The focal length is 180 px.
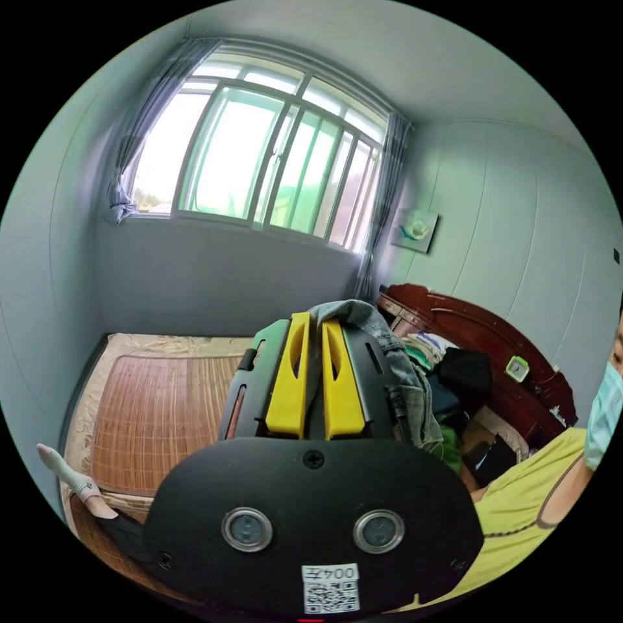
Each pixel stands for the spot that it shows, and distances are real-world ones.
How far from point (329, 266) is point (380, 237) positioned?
810mm

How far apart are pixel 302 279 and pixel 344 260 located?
2.076 feet

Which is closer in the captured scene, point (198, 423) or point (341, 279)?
point (198, 423)

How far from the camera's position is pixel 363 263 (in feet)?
7.554

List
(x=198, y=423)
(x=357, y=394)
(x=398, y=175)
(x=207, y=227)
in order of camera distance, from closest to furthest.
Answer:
(x=357, y=394)
(x=198, y=423)
(x=207, y=227)
(x=398, y=175)

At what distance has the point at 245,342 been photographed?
1.202 metres

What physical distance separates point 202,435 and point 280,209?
6.392 ft

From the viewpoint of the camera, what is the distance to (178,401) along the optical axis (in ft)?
2.157

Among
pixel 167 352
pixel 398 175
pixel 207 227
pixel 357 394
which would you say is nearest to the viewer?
pixel 357 394

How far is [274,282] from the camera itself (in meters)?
1.882

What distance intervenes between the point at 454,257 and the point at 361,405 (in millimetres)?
2180

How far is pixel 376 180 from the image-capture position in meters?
1.878

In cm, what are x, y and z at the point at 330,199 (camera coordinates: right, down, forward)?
(20.4, -137.1, 188.5)

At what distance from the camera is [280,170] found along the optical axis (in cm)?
145.5

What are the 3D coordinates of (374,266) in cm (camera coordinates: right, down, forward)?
(84.7, -69.4, 238.4)

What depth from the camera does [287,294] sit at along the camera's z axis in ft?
6.608

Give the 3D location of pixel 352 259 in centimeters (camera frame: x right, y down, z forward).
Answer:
(51.2, -75.8, 231.3)

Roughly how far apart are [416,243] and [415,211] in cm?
42.5

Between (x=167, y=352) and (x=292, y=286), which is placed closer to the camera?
(x=167, y=352)

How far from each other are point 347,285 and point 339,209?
0.995m

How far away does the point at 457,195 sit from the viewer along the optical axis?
135.5 centimetres

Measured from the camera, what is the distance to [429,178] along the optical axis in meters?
1.588

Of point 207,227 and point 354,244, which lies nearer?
point 207,227
